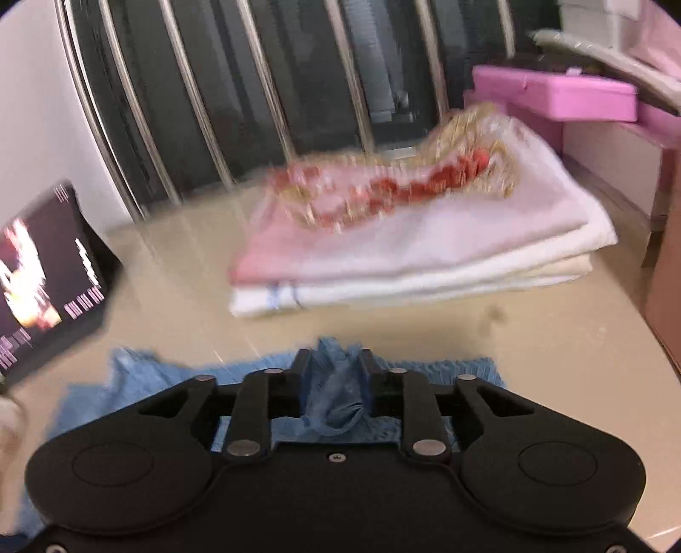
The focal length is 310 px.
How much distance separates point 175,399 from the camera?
0.07 meters

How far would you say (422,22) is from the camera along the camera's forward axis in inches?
13.80

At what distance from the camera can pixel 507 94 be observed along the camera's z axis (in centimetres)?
28.7

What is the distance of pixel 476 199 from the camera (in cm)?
19.7

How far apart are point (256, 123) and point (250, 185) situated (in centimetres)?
11.4

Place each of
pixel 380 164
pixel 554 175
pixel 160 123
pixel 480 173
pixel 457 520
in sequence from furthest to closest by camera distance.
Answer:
pixel 160 123, pixel 380 164, pixel 480 173, pixel 554 175, pixel 457 520

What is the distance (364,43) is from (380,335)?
0.48 metres

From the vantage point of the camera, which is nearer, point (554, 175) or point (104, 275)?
point (554, 175)

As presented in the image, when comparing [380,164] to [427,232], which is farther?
[380,164]

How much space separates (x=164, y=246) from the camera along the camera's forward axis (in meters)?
0.43

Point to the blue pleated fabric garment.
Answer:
[336, 408]

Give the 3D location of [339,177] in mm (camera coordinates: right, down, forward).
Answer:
(2, -93, 278)

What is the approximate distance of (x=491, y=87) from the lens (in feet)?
1.07

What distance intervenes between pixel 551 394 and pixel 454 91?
0.46m

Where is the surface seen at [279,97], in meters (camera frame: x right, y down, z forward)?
(-0.097, -0.310, 0.471)

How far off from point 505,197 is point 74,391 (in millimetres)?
401

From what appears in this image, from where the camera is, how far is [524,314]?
0.586ft

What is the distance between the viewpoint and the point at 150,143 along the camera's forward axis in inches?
20.22
